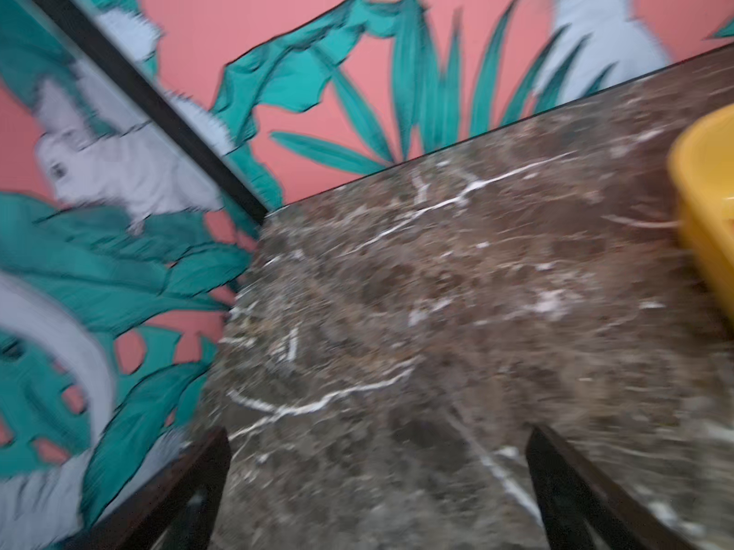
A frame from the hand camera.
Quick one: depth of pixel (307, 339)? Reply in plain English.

It's 35.6 centimeters away.

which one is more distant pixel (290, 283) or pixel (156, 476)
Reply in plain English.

Pixel (290, 283), it's more distant.

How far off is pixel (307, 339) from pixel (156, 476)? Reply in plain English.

Looks like 28.2 centimeters.

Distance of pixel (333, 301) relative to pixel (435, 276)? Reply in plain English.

About 12.5 centimeters.

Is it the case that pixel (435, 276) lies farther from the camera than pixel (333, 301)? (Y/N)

N

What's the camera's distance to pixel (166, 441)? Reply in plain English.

I'd say 40.0 centimeters.

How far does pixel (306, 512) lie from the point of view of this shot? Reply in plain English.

Roughly 25.5 centimeters from the viewpoint.

